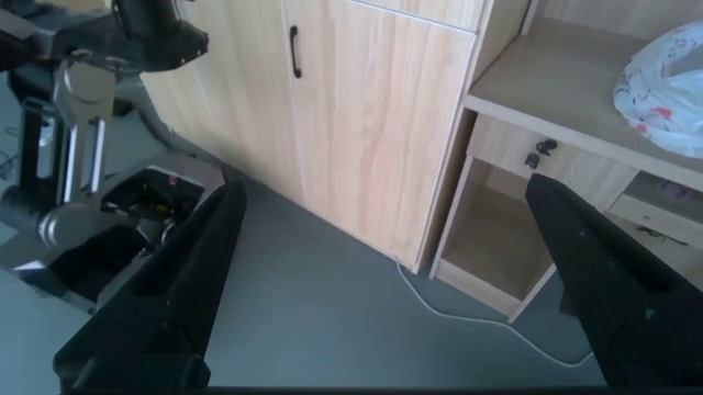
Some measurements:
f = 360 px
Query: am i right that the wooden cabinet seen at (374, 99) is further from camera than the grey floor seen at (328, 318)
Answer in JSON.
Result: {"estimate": false}
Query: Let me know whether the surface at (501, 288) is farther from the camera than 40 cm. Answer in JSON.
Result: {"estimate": true}
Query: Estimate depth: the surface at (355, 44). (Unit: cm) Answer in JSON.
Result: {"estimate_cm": 69.3}
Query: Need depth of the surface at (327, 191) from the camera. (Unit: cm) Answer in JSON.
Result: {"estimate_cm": 104.0}
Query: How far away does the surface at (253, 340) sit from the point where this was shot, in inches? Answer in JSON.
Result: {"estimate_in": 37.2}
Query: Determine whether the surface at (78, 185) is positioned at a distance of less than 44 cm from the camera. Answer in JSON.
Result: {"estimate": false}
